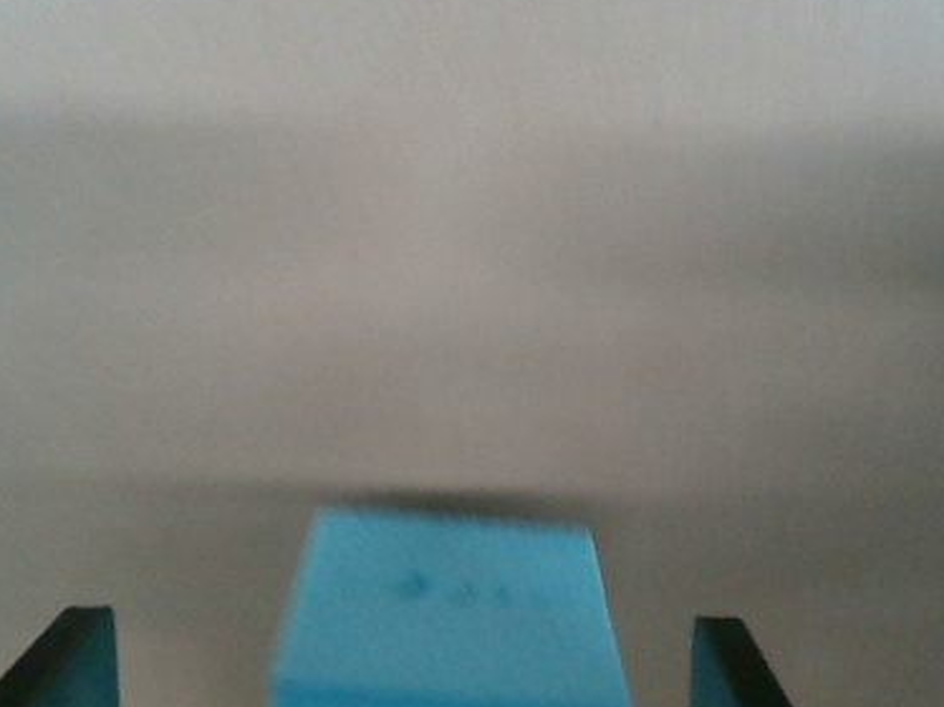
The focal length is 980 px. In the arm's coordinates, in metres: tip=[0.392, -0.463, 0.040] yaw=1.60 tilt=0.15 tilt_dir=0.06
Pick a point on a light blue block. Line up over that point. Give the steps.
Light blue block: pixel (448, 700)
Going straight down, the gripper lands at: (406, 658)
Gap right in the picture ≈ 0.007 m
Gap up in the picture ≈ -0.003 m
Picture right, in the arm's axes = (cos(yaw), sin(yaw)) = (cos(1.60), sin(1.60)) = (-0.029, 1.000)
Picture up, in the arm's axes = (-sin(yaw), cos(yaw)) = (-1.000, -0.029)
Move = gap right · picture right + gap up · picture up = 0.007 · (-0.029, 1.000) + (-0.003) · (-1.000, -0.029) = (0.003, 0.007) m
Goal = tip + move = (0.392, -0.463) + (0.003, 0.007) = (0.395, -0.456) m
Length of the move = √(0.003² + 0.007²) = 0.008 m
Lined up before moving (within 0.02 m)? 0.008 < 0.02, so yes
